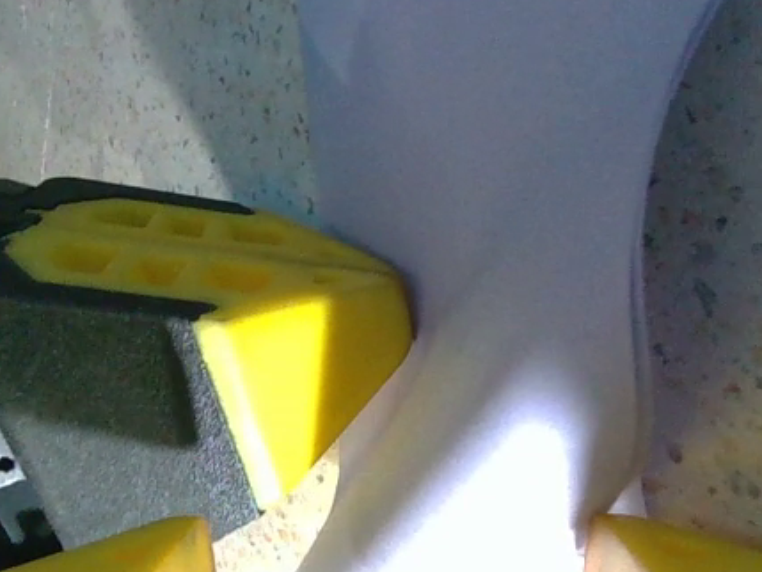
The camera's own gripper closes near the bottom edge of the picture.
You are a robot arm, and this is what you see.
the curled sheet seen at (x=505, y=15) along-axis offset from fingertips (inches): 1.4
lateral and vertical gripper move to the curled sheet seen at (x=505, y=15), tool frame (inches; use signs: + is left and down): [-0.6, -2.5]
